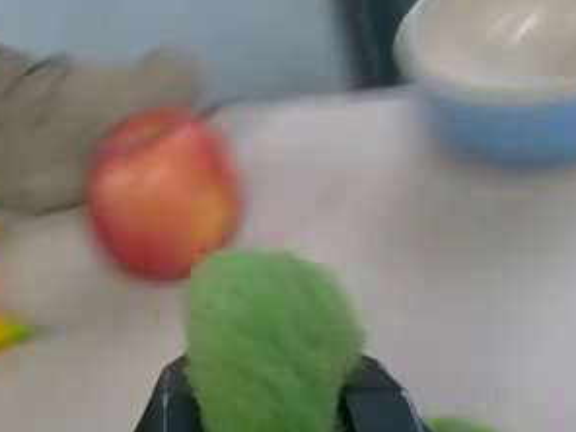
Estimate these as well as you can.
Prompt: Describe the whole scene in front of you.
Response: A fuzzy green object is at my dark gripper jaws, above a pale surface. Behind it are a red and yellow apple-like fruit, a grayish-beige object at the left, and a blue container with a cream interior at the upper right. The view is blurry, and a bit of something yellow and green shows at the left edge.

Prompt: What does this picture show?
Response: It shows a blurry view of a fuzzy green object at my gripper, with a red apple-like fruit, a grayish-beige object and a blue and cream bowl-like container on a pale surface.

Prompt: Need depth of pixel (x=230, y=322) from the camera. Measure in centimeters.
Response: The camera is 7 cm from pixel (x=230, y=322).

Prompt: What's the 3D distance pixel (x=20, y=209) to pixel (x=425, y=429)? Measure in centimeters.
Response: The distance is about 44 cm.

Prompt: Say the depth of the point at (x=271, y=362). Measure in centimeters.
Response: Close to 7 cm.

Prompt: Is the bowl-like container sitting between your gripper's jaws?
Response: No, the bowl-like container is off at the upper right, away from the jaws.

